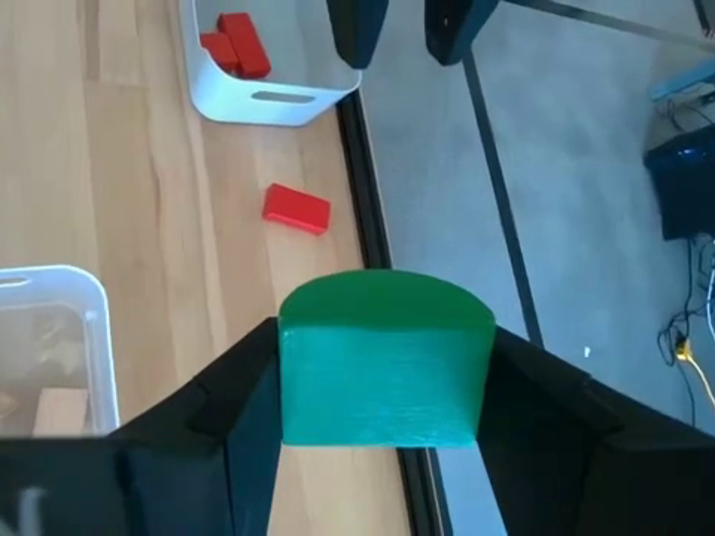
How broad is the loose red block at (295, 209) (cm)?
3.6

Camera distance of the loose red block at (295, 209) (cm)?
44.9

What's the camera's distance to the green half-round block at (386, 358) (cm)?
8.9

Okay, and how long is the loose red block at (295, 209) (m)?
0.065

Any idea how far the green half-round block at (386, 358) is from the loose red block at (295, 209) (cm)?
36.7

